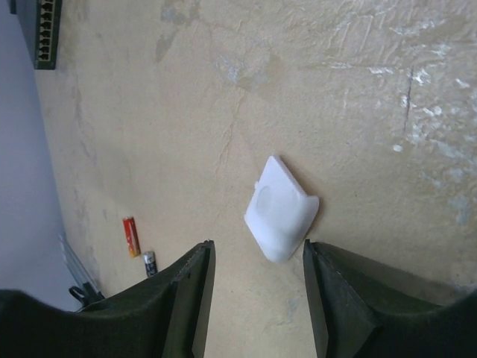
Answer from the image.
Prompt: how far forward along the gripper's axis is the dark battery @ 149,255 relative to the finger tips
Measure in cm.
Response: approx. 8.2cm

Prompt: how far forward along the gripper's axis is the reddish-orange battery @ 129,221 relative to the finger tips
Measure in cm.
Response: approx. 12.0cm

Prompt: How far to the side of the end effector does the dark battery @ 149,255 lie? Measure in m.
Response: left: 0.109m

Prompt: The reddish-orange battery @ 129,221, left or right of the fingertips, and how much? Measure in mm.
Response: left: 139mm

